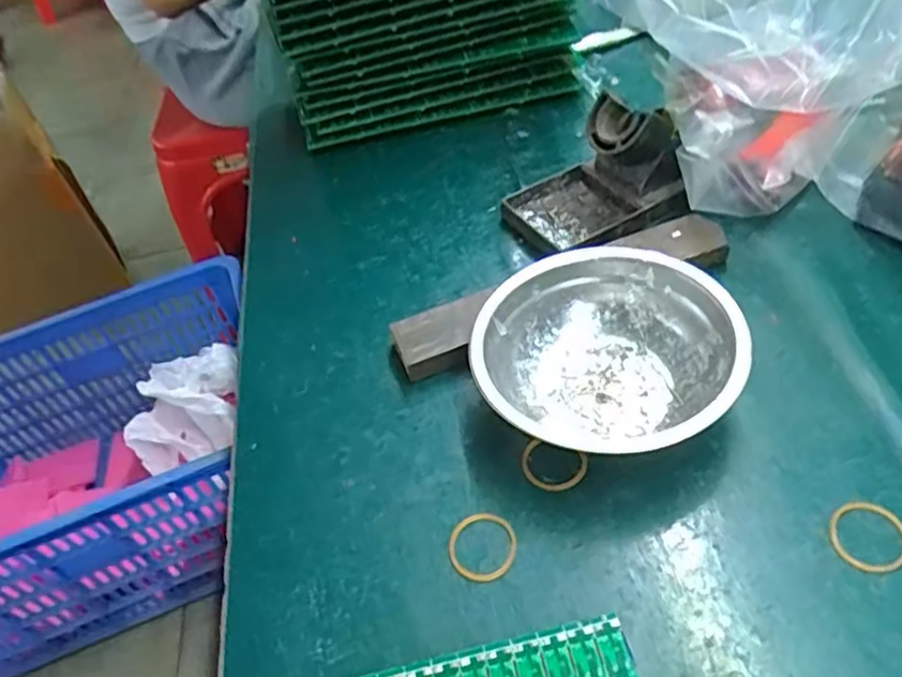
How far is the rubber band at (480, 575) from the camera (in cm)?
31.6
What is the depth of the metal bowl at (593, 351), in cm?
35.3
